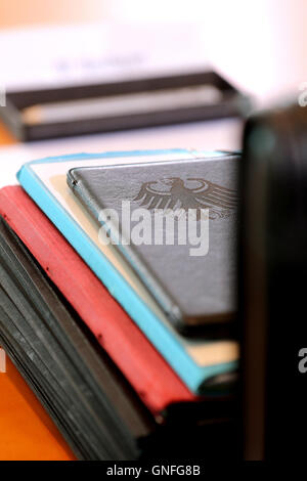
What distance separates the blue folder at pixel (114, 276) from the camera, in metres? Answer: ~0.968m
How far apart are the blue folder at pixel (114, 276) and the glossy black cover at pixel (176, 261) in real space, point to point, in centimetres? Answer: ~5.1cm
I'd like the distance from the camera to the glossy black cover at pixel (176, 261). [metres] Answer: ~0.946m
